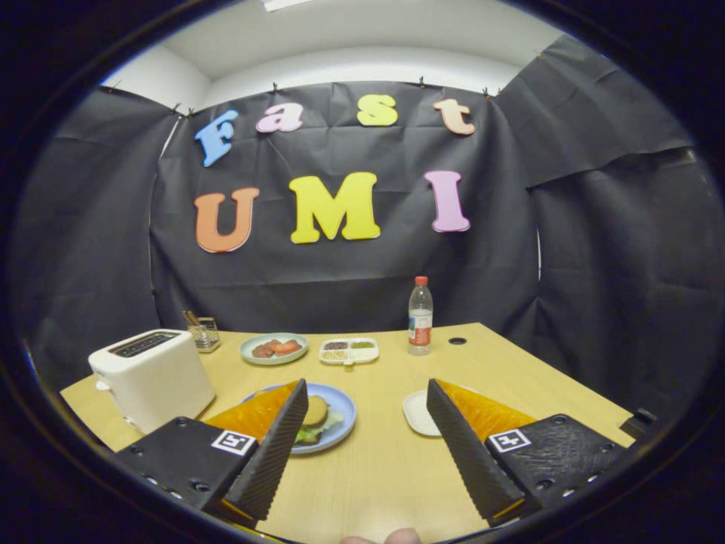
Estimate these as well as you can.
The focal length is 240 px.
the surface at (548, 291) vs the small white tray @ (417, 414) nearer camera - the small white tray @ (417, 414)
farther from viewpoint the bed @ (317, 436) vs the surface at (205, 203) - no bed in view
which farther the surface at (401, 341) vs the surface at (540, 246) - the surface at (540, 246)
camera-to-surface at (232, 371) distance - 50.5 cm
the blue plate @ (343, 428) distance from lens - 29.2 cm
